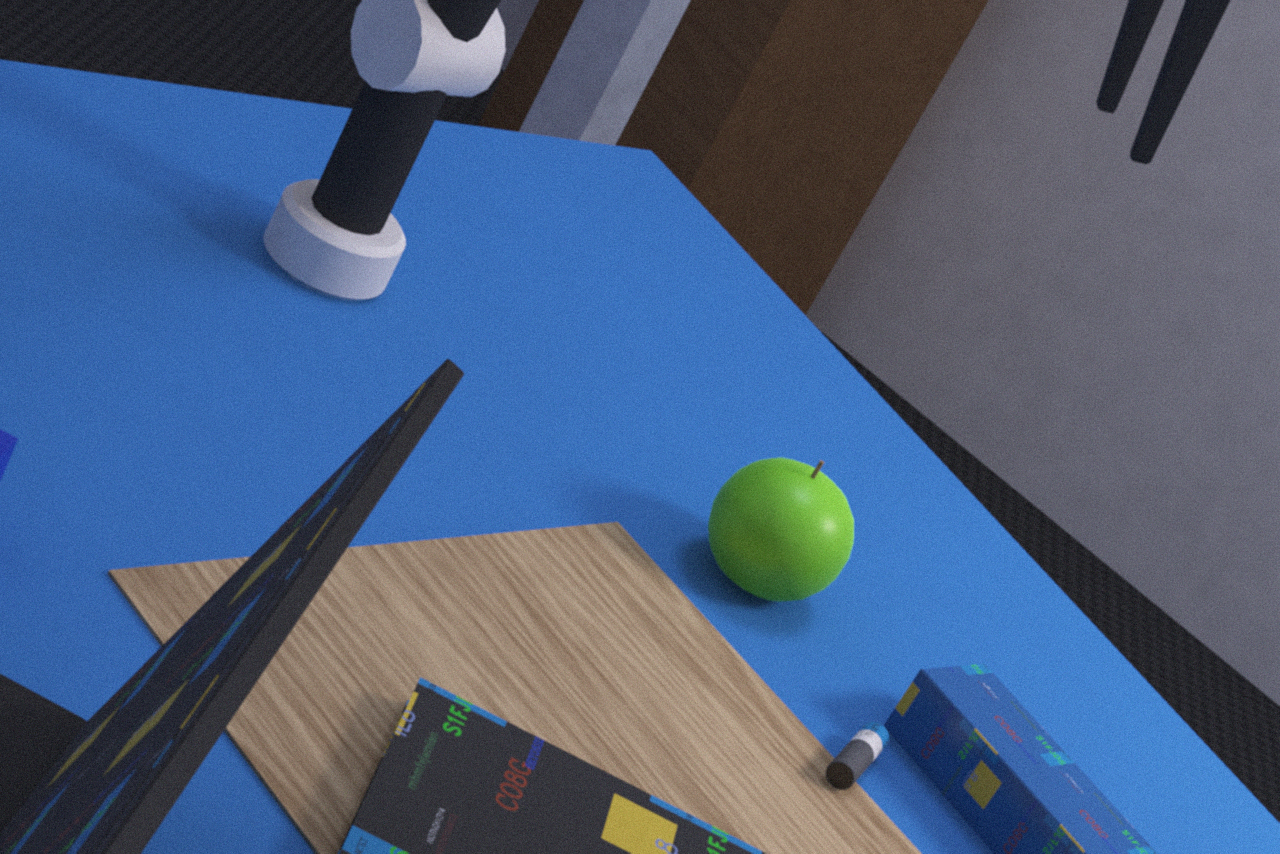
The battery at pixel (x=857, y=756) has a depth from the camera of 1.16 meters.
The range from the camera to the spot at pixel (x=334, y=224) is 1.32 meters.
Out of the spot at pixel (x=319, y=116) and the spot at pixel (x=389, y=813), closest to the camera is the spot at pixel (x=389, y=813).
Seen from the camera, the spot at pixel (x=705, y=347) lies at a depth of 1.49 meters.
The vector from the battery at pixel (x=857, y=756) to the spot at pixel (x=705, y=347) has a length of 0.39 meters.
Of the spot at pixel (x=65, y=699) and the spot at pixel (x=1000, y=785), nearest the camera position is the spot at pixel (x=65, y=699).
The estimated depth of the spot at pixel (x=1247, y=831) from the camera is 1.31 meters.
